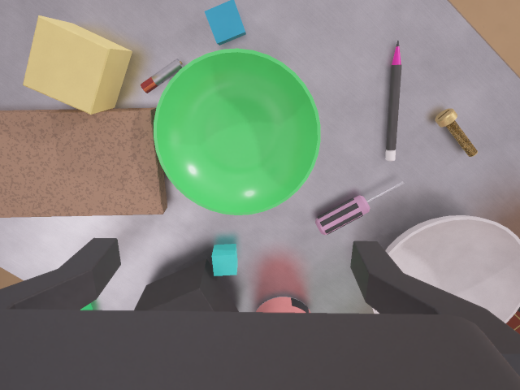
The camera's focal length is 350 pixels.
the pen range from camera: 34.8 centimetres
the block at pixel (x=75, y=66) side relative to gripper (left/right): left
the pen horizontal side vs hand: right
